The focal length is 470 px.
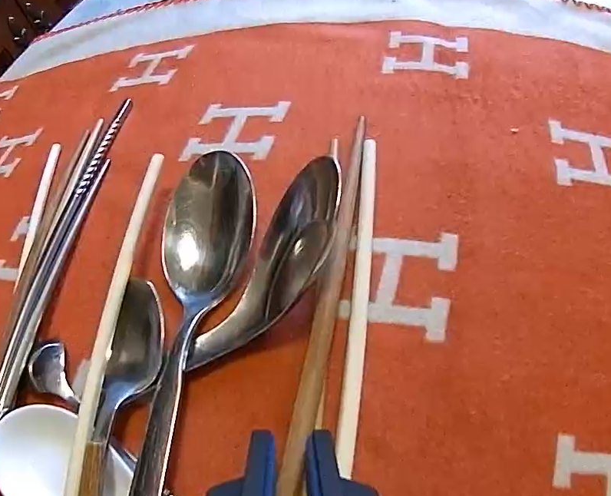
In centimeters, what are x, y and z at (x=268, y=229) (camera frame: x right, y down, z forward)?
(-1.3, -0.7, 16.9)

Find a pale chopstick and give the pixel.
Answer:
(357,315)

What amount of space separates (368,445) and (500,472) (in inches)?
1.64

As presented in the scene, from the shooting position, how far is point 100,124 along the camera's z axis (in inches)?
10.10

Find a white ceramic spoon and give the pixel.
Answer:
(31,469)

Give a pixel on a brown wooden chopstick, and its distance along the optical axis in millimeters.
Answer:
[318,331], 150 millimeters

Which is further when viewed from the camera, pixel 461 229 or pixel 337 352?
pixel 461 229

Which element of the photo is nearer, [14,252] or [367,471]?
[367,471]

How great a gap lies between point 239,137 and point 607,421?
197 millimetres

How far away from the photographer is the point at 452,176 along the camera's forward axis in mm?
188

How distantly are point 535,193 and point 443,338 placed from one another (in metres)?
0.077

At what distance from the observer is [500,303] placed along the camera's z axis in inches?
5.97

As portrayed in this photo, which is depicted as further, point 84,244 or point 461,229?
point 84,244

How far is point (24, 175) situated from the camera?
0.817 feet

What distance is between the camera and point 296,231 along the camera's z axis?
6.12 inches

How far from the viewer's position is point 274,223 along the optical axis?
0.546 ft

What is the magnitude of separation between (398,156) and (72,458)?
172 millimetres

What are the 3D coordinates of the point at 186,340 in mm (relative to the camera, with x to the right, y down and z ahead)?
(-41, 31, 154)

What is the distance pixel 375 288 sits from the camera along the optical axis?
0.535 ft

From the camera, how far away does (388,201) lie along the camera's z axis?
18.5 cm
